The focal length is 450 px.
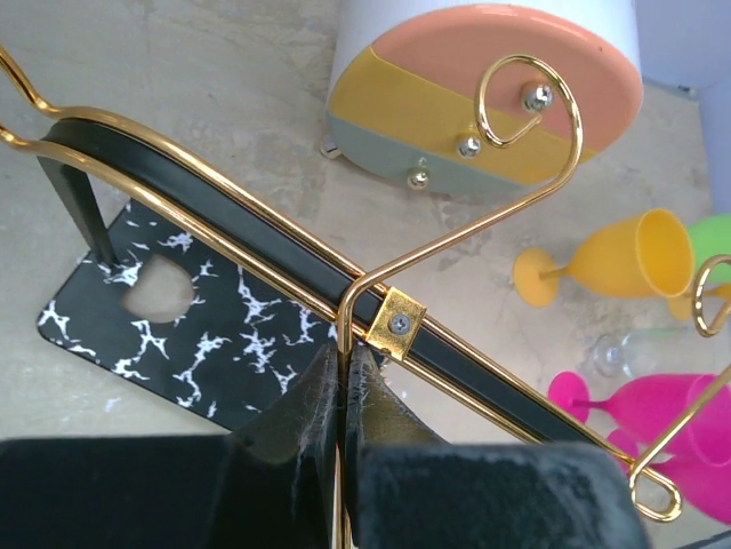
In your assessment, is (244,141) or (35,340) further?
(244,141)

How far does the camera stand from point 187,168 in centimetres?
13.2

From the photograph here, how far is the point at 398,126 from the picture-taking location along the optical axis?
1.180 ft

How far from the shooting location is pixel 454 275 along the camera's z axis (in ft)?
1.662

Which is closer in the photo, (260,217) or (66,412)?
(260,217)

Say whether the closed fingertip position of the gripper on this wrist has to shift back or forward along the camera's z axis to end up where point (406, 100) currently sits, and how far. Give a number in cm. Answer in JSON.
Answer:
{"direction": "forward", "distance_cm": 17.7}

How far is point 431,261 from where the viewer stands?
19.52 inches

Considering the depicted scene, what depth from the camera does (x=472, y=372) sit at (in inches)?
6.35

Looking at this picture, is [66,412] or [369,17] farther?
[66,412]

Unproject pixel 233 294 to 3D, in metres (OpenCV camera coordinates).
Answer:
(-0.118, 0.014, 0.381)

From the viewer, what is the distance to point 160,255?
0.362m

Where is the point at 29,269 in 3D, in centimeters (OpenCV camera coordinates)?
(-26.3, -0.7, 33.7)

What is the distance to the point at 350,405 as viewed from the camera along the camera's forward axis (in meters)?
0.092

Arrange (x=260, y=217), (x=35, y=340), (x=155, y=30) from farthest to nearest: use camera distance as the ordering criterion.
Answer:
(x=155, y=30) → (x=35, y=340) → (x=260, y=217)

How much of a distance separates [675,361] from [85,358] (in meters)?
0.750

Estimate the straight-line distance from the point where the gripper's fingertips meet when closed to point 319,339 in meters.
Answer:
0.264

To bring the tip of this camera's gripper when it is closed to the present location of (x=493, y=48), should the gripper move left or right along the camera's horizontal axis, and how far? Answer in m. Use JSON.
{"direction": "right", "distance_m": 0.083}

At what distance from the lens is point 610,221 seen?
639 mm

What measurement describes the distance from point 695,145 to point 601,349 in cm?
45.1

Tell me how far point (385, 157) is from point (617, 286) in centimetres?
25.6

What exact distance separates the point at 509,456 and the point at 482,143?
14.68 inches

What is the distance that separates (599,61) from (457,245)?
0.263 meters

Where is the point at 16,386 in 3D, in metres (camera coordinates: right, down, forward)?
(-0.262, 0.079, 0.324)

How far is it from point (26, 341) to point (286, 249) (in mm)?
306

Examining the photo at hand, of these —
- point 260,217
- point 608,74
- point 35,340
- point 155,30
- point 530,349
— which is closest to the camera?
point 260,217

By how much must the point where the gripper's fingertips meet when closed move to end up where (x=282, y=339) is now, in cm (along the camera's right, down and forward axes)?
(-7.0, 2.9, 24.5)

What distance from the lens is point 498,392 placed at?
167 millimetres
